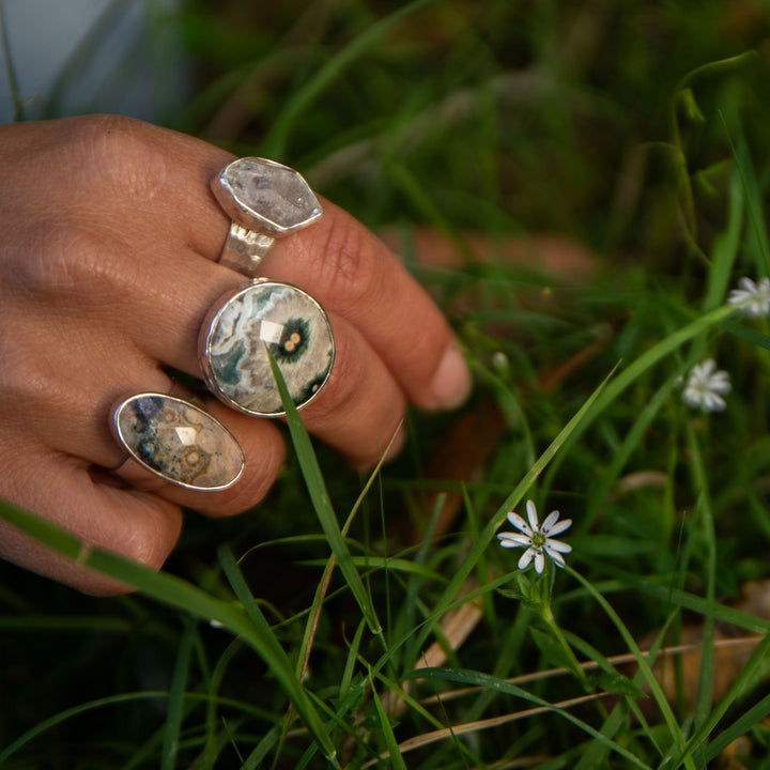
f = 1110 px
**Estimate the green and white jasper stone at (260,335)'s real width, not how big it looks in the image. Report lengths in mm. Roughly is fine. Reply in plain English.**
The width across the green and white jasper stone at (260,335) works out to 24mm.

**Find the distance between the green and white jasper stone at (260,335) and the camera. Report lengths in mm. Roughly is fine. Reply in plain English.**
The depth of the green and white jasper stone at (260,335) is 201mm.

